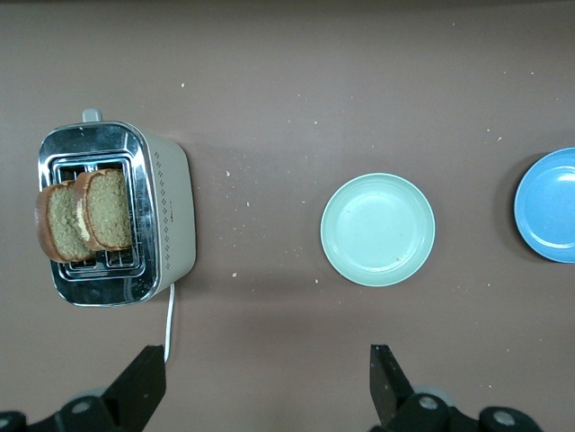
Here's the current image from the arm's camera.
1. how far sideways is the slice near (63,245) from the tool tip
27.7 centimetres left
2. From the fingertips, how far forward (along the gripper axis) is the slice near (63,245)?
approx. 27.3 centimetres
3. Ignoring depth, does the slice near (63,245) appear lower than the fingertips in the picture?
no
